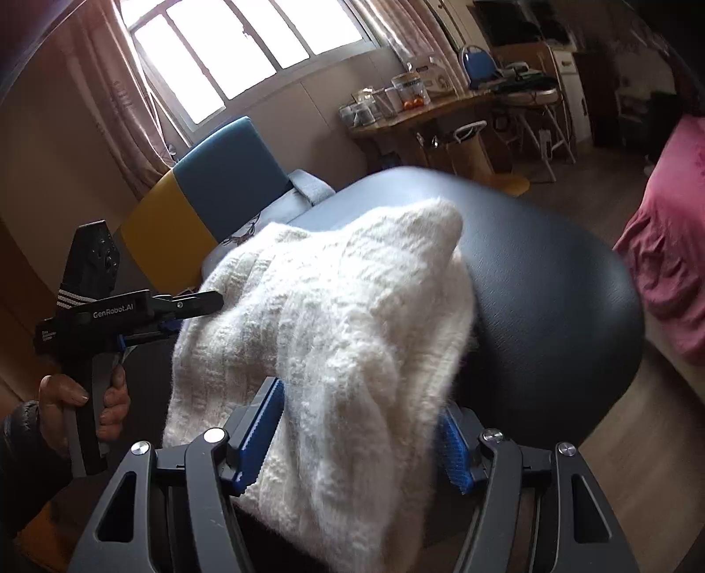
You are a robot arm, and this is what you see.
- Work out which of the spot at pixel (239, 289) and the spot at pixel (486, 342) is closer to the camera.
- the spot at pixel (486, 342)
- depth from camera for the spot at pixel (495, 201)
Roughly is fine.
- roughly 255 millimetres
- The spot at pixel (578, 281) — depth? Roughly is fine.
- roughly 146 millimetres
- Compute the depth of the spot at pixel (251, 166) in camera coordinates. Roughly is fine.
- roughly 902 millimetres
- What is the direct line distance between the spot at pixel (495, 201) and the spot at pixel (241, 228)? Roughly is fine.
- roughly 873 millimetres
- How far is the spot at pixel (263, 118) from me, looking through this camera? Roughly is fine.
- roughly 1018 millimetres
